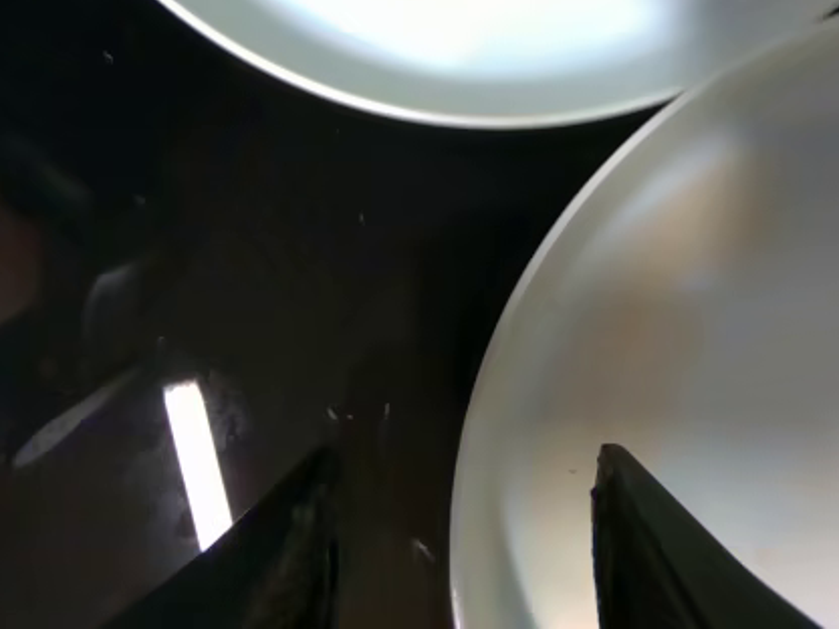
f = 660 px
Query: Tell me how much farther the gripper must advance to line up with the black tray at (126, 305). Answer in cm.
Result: 4.8 cm
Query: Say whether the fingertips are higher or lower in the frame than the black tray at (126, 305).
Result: lower
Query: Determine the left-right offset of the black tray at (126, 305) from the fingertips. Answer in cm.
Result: left 7.1 cm
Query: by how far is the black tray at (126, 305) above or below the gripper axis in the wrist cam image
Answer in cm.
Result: up 0.6 cm
